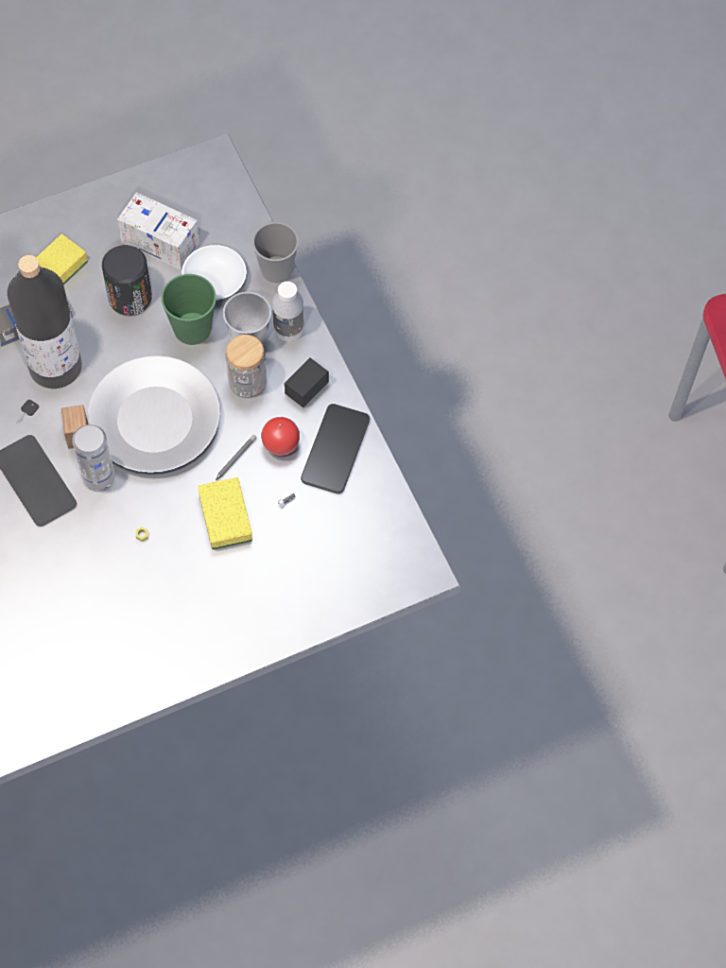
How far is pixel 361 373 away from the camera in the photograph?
164.51 inches

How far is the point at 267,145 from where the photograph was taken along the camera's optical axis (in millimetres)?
4445

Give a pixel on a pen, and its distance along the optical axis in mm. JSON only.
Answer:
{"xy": [236, 457], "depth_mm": 3018}

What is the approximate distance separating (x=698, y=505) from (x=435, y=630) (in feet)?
2.115

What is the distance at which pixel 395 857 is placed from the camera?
3.703 metres

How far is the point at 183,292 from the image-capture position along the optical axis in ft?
10.143

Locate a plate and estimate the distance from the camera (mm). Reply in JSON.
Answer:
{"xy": [155, 413], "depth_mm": 3055}

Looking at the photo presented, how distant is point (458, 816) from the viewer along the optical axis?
3.742m

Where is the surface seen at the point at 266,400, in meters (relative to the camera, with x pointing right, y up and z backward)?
(-0.159, 0.137, -3.074)

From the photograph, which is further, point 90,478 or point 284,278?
point 284,278

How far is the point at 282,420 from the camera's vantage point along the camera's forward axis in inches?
117.97

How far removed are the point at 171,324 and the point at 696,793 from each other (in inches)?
58.94

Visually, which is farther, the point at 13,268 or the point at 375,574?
the point at 13,268

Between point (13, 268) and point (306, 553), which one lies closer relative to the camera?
point (306, 553)

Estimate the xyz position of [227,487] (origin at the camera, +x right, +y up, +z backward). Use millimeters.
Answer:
(-215, -5, -2970)

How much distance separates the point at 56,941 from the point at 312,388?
1.291 m

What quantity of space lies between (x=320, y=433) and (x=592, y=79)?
1862 mm

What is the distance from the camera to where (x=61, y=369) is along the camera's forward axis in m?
3.027

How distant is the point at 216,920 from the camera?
3.643 meters
